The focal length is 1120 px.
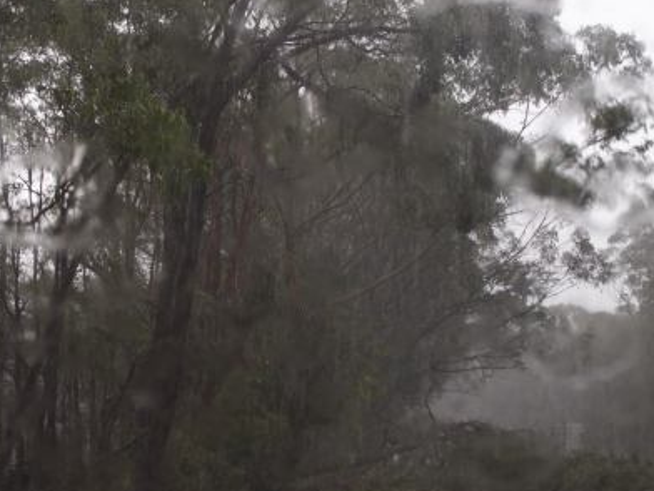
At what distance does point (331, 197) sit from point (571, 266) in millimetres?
6581

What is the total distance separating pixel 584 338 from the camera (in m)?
25.7

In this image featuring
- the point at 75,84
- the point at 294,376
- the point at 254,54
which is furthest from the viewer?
the point at 294,376

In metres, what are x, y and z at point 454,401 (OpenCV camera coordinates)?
(3.07, 3.77, 27.12)

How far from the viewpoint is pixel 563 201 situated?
21.2 metres

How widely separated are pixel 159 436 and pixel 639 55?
39.1 feet

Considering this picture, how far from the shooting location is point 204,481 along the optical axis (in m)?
16.9

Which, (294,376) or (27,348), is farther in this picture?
(294,376)

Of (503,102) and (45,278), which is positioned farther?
(503,102)

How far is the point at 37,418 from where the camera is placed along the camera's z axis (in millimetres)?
14793

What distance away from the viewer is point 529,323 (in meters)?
26.6

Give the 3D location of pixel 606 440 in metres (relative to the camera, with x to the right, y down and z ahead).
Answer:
(4.82, 3.37, 19.48)

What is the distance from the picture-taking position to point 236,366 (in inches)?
735

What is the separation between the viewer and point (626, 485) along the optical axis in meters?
18.1

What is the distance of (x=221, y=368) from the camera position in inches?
727

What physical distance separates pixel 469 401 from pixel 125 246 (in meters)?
12.7

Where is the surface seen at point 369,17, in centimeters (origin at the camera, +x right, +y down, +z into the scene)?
(67, -362, 1812)

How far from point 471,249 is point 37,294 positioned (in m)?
11.1

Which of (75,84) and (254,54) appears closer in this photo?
(75,84)

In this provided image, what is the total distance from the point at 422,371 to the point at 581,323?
3.99 meters

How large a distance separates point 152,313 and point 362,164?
184 inches

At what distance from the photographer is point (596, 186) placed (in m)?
21.0

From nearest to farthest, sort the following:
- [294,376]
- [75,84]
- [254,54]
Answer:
[75,84] < [254,54] < [294,376]
